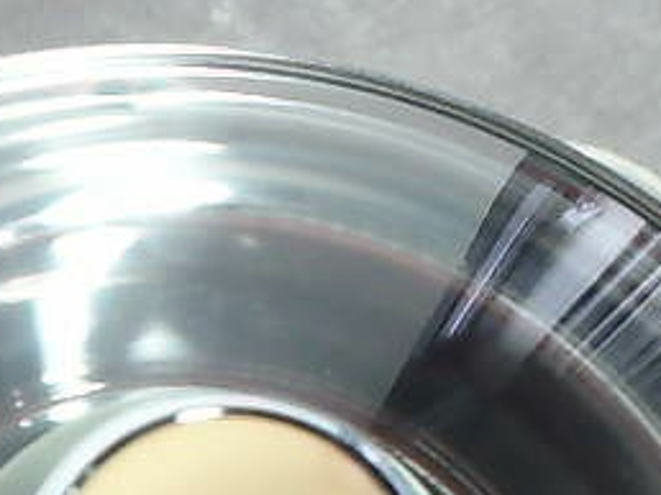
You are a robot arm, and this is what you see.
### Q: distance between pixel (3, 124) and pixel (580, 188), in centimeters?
9.4

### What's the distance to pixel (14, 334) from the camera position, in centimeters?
19.7

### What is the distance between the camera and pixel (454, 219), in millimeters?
201

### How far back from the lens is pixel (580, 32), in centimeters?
48.3

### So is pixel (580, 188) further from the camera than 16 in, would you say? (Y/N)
N

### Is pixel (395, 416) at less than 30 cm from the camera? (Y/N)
Y

